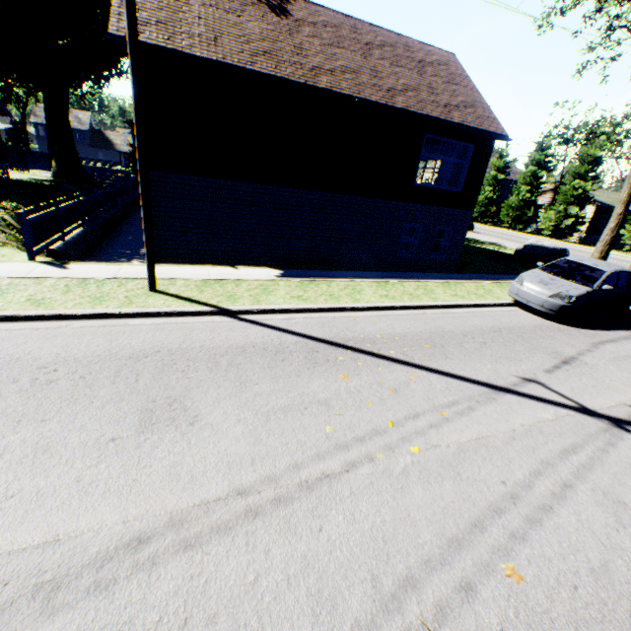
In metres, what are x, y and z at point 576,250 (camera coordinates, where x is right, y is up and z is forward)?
(24.29, 6.02, 29.39)

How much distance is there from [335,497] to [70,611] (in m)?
2.16

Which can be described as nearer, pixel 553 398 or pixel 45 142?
pixel 553 398

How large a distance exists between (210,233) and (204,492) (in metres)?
10.8

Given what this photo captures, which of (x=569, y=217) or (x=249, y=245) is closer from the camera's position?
(x=249, y=245)

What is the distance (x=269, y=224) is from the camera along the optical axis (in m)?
12.9

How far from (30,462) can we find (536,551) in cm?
495

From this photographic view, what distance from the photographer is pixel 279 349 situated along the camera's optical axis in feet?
19.1

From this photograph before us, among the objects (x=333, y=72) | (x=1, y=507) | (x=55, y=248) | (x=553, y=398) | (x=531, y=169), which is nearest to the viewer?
(x=1, y=507)

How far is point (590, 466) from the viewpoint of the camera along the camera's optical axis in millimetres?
4031

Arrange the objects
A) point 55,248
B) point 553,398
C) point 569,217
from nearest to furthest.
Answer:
point 553,398 < point 55,248 < point 569,217

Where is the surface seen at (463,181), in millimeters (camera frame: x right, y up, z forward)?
(7235, 6514, 15383)

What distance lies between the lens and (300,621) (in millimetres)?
2266

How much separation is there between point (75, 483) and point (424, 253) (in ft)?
53.2

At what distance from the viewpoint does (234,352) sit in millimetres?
5516

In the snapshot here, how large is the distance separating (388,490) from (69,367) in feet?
15.3

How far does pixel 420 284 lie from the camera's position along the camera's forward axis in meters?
10.9

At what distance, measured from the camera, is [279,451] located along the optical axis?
3.65 metres

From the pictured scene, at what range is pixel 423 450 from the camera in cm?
395

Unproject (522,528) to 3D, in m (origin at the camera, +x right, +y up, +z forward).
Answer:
(2.05, -2.12, 3.13)

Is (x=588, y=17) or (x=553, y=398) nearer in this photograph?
(x=553, y=398)

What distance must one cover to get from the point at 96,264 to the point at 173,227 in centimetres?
377

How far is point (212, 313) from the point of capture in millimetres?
6797
